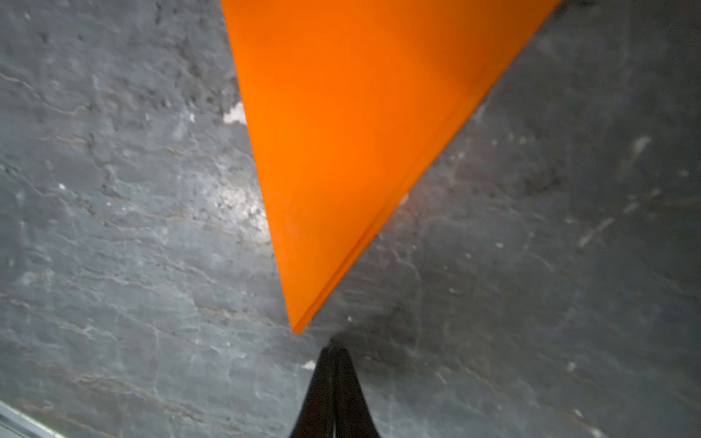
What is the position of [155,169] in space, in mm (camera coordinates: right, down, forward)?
(-62, -16, 85)

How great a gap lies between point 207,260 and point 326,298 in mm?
47

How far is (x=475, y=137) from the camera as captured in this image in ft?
0.229

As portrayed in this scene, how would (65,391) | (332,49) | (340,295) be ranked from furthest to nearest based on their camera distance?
(65,391) > (340,295) > (332,49)

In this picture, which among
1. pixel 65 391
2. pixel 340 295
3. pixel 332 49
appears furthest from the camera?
pixel 65 391

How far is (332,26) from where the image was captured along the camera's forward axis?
0.214ft

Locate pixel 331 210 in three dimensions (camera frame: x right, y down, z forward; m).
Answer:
(-0.001, -0.003, 0.077)

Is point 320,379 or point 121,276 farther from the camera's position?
point 121,276

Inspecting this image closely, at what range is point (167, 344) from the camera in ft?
0.350

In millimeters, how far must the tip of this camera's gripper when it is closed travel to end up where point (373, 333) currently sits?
19

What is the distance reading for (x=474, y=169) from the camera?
0.072m

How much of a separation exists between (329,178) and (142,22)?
7.0cm

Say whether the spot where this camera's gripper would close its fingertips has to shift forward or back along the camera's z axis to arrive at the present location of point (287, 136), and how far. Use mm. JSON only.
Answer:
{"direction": "back", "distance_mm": 21}

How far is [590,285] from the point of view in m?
0.077

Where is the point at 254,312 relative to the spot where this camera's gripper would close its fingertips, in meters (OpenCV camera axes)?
(-0.031, -0.016, 0.002)

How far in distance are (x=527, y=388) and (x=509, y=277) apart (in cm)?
4.4

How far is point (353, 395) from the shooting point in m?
0.068

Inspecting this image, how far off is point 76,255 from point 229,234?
6.9 centimetres

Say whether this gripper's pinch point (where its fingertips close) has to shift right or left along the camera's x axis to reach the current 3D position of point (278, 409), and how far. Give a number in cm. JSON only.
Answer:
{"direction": "left", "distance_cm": 2.4}

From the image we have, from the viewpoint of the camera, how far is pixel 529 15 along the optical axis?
0.061 m

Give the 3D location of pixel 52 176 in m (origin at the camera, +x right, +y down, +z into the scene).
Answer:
(-0.105, -0.015, 0.091)

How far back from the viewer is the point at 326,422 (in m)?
0.060

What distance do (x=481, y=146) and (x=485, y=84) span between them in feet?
0.049

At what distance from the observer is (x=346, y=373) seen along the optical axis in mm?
77

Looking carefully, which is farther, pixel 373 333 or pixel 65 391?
pixel 65 391

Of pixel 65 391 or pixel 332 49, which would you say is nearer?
pixel 332 49

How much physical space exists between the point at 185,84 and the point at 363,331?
9.8 centimetres
